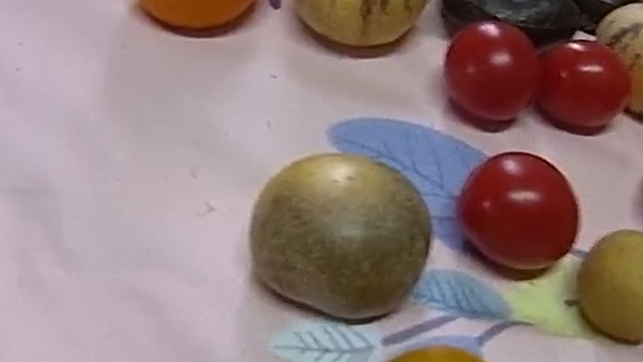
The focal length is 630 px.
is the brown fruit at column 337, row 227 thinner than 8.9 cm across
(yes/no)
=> yes
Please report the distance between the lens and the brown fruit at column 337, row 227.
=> 131 mm or so.
